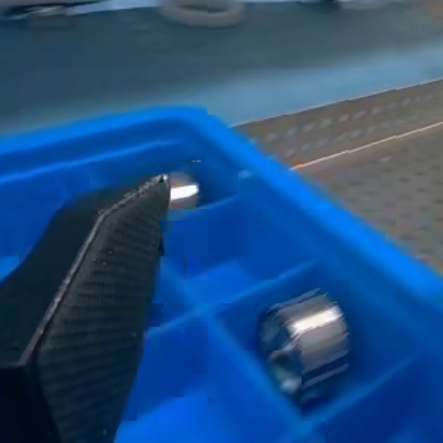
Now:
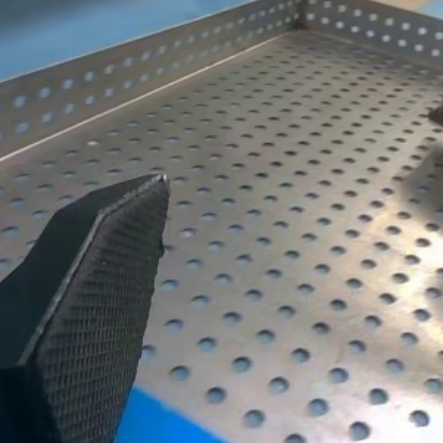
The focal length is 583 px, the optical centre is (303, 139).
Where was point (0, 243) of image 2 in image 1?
hidden
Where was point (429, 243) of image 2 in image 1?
out of view
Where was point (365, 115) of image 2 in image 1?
out of view
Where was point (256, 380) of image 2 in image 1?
out of view
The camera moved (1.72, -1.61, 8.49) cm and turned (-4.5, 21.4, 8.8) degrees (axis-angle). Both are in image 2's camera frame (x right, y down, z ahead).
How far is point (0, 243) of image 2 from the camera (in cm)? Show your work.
Same point in image 1: hidden, so can't triangulate
Depth ~ 23.2 cm
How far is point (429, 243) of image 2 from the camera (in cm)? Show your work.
Same point in image 1: out of view, so can't triangulate
Depth ~ 26.7 cm
